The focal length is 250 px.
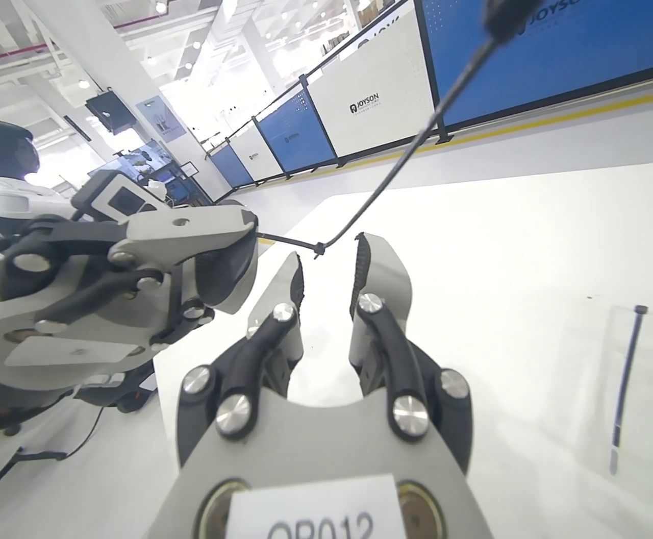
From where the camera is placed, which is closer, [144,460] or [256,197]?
[144,460]

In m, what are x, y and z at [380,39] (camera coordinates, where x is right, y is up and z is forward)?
(0.413, 1.843, 1.927)

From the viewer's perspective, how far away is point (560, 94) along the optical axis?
159.1 centimetres

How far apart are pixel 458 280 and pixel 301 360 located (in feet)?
0.711

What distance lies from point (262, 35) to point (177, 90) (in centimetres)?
217.7

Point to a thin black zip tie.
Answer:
(393, 174)

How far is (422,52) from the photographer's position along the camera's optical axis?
6.012 feet

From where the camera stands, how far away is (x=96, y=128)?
4.604 m

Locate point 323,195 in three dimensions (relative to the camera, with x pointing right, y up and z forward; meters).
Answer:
(-0.073, 0.700, 2.547)

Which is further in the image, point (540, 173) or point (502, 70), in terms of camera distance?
point (502, 70)

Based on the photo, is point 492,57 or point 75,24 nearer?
point 492,57

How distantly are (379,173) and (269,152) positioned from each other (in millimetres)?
2148

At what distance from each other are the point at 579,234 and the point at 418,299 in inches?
7.08

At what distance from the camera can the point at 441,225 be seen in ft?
1.176

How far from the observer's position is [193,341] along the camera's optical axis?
17.04 inches

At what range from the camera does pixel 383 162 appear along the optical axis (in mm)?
2448

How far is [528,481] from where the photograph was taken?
0.144 m

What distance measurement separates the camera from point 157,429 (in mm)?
1352
